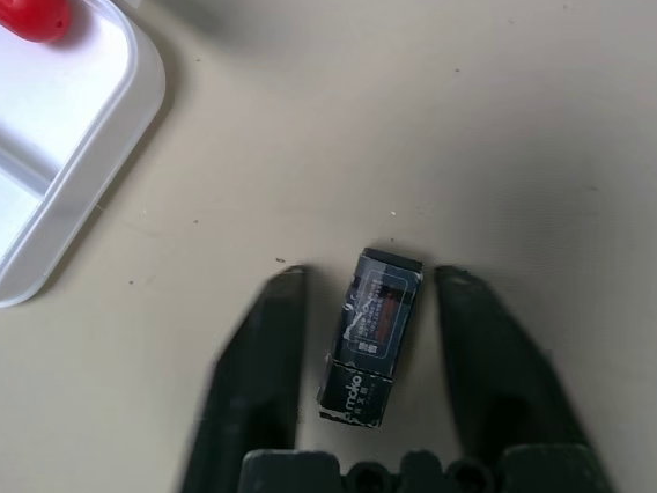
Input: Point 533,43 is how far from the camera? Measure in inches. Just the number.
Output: 4.7
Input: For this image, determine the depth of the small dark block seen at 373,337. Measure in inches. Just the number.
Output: 4.3
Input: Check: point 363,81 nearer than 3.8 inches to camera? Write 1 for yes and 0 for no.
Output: 0
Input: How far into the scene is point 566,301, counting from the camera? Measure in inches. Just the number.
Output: 4.6
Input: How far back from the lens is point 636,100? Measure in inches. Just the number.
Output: 4.6
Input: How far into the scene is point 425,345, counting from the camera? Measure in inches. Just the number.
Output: 4.8
